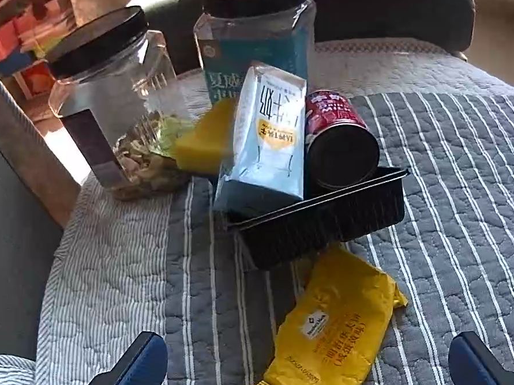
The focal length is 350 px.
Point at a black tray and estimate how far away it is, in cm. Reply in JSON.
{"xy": [290, 233], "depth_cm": 18.7}
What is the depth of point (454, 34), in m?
0.445
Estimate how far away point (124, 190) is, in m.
0.290
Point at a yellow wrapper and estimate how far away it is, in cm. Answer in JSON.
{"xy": [328, 342], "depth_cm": 21.2}
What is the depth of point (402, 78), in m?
0.383
